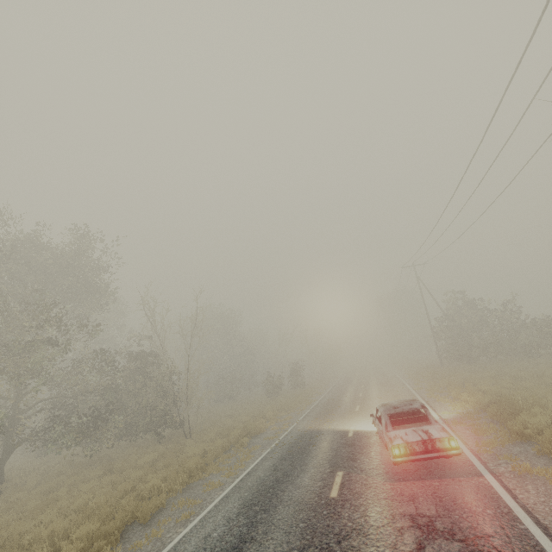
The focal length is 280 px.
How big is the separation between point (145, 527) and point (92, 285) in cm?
1536

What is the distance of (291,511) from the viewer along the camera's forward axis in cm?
653

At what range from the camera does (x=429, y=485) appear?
6602 mm

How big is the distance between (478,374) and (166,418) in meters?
22.7

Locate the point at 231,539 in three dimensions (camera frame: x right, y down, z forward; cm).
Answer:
(-96, 569, 596)

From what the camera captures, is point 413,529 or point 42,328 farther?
point 42,328

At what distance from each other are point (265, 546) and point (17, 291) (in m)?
16.8

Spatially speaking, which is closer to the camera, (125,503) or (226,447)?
(125,503)

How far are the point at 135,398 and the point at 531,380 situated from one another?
24496 mm

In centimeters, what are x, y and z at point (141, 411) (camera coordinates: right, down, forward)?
(-968, 974, 1980)

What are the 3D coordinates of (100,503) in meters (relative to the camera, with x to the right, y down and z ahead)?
(-5.85, 7.58, 9.20)

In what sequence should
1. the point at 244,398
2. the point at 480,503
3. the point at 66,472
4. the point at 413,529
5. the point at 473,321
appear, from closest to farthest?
the point at 413,529 < the point at 480,503 < the point at 66,472 < the point at 473,321 < the point at 244,398

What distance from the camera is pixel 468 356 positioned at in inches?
1035

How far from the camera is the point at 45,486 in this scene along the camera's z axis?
12.6 metres

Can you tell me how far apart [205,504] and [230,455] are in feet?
16.0

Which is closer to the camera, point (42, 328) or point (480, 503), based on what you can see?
point (480, 503)

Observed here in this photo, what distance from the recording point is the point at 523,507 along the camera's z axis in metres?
5.36

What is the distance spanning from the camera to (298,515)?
632cm

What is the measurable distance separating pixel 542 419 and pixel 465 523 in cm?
629

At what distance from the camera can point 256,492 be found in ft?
26.5

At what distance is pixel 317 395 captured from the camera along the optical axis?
90.5 ft

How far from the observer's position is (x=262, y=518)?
650 centimetres

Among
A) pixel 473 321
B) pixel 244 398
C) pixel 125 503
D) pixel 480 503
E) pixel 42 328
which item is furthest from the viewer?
pixel 244 398
